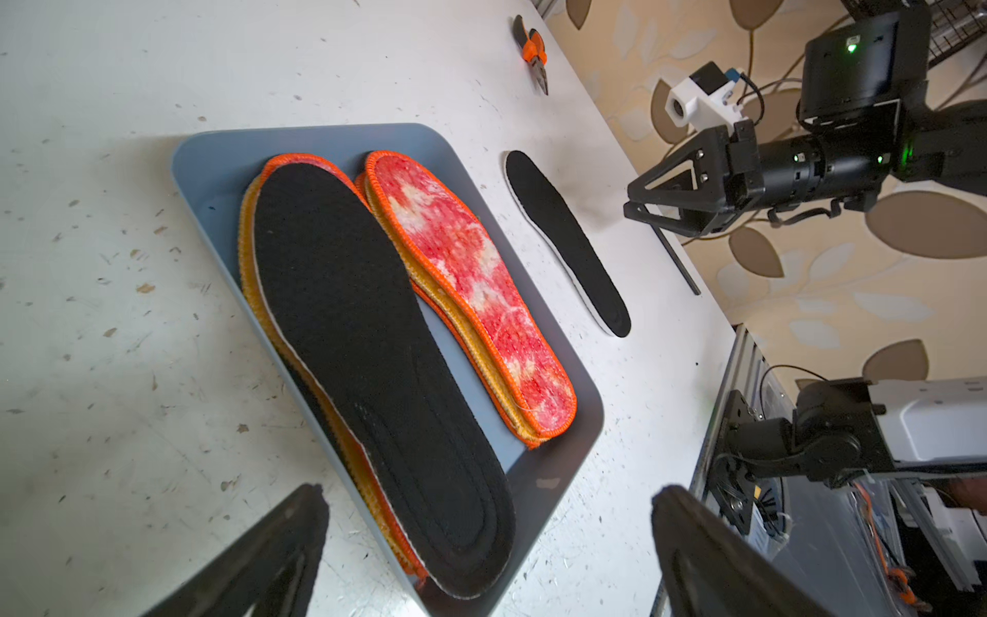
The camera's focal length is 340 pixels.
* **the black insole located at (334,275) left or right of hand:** left
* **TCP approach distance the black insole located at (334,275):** 11.4 cm
